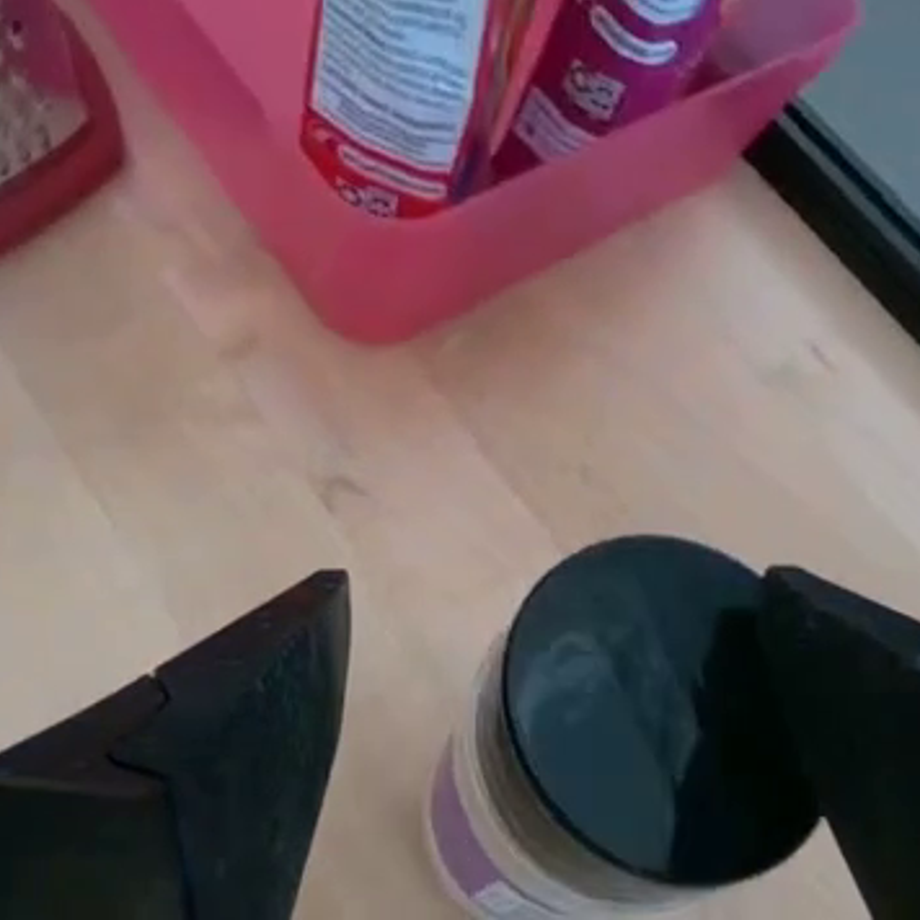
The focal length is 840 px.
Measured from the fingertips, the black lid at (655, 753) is 0.9 in away.
